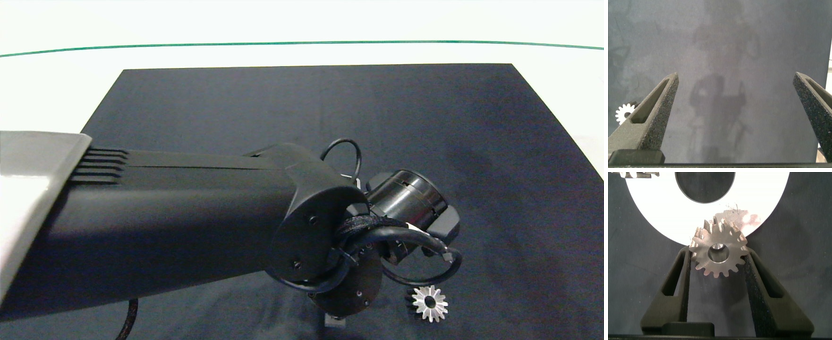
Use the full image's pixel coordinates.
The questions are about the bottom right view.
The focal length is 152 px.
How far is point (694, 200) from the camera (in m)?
0.142
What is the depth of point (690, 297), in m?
0.195
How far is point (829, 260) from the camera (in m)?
0.167
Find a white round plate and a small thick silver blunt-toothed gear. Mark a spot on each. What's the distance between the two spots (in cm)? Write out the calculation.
White round plate: pixel (657, 204), depth ≈ 13.9 cm
Small thick silver blunt-toothed gear: pixel (718, 251), depth ≈ 12.1 cm
Gap across the image ≈ 7.0 cm
Depth gap = 13.9 - 12.1 = 1.8 cm
Total distance = √(gap across the image² + depth gap²) = √(7.0² + 1.8²) = 7.2 cm
